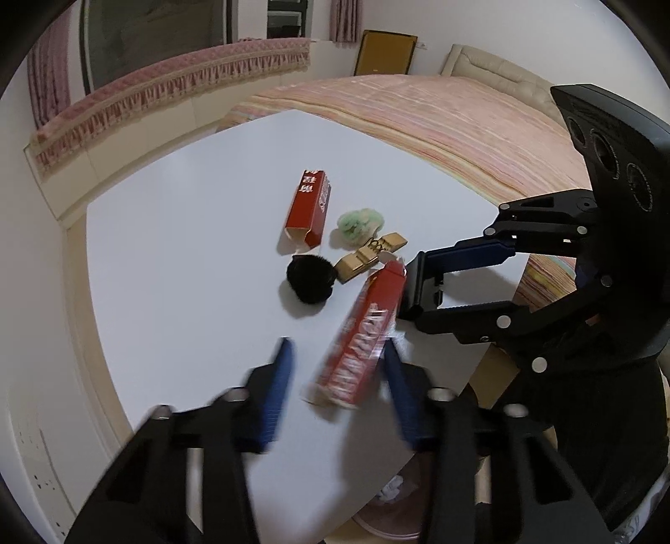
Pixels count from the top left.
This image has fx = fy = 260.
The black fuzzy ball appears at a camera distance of 5.3 inches.
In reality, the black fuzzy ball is 1.0 inches wide.
